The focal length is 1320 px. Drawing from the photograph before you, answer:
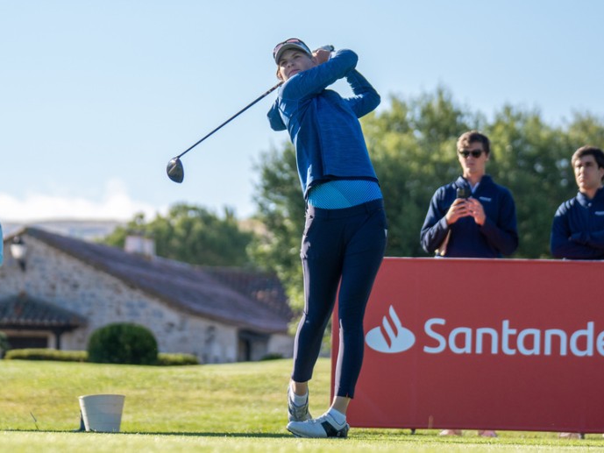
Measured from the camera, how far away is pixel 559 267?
8.38 metres

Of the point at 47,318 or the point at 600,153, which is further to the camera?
the point at 47,318

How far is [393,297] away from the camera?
846 cm

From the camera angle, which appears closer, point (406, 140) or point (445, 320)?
point (445, 320)

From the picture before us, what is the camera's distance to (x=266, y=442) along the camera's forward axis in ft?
19.0

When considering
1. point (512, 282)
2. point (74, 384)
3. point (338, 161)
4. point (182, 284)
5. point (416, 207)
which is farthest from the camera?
point (182, 284)

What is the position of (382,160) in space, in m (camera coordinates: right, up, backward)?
(2.63, 2.14, -43.21)

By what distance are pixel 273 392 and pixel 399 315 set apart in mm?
4762

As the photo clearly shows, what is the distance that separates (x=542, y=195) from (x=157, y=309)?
1311 centimetres

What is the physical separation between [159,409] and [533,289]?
4.39m

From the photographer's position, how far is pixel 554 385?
27.5 ft

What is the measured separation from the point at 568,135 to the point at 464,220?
41.8 meters

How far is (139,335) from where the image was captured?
32.8 m

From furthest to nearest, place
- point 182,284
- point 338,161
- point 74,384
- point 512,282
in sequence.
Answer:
point 182,284 → point 74,384 → point 512,282 → point 338,161

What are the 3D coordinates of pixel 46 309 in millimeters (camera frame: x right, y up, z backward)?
(-8504, -2767, -43816)

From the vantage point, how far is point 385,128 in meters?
56.5

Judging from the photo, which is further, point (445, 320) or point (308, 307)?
point (445, 320)

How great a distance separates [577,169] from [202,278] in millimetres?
50357

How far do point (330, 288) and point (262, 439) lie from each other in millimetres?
916

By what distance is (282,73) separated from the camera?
6.83 metres

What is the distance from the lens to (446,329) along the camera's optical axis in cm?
846

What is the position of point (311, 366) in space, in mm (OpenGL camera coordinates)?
(50, -727, -6865)

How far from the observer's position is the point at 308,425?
6.57m
